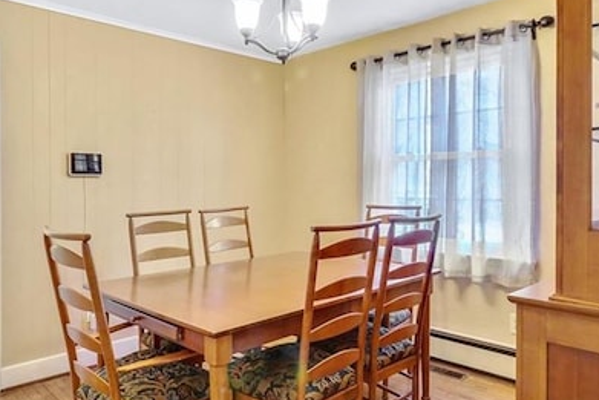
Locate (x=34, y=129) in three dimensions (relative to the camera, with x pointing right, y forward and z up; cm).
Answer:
(-162, 287, 43)

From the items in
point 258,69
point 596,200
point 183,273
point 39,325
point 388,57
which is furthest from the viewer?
point 258,69

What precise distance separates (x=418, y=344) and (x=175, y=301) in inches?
49.0

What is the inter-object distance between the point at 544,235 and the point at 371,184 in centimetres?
120

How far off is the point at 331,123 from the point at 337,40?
64 centimetres

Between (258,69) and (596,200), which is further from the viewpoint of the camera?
(258,69)

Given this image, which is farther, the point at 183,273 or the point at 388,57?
the point at 388,57

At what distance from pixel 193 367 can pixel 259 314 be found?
17.3 inches

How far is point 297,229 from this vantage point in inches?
169

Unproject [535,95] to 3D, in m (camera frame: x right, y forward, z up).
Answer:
(1.34, 2.89, 0.59)

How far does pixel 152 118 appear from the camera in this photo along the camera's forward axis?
3.47 meters

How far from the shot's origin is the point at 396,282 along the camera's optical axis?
7.22 ft

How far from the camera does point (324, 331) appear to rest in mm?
1748

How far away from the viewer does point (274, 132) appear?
435cm

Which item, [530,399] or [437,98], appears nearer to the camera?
[530,399]

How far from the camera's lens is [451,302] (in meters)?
3.31

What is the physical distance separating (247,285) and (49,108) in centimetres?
179

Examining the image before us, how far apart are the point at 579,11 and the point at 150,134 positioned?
2782 mm

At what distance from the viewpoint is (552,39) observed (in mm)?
2864

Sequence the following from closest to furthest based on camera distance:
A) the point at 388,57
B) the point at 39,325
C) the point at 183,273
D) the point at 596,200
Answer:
the point at 596,200
the point at 183,273
the point at 39,325
the point at 388,57

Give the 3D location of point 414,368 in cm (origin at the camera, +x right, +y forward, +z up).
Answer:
(55, 240, -82)

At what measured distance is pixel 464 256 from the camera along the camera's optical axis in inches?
126

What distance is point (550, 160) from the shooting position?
2884mm
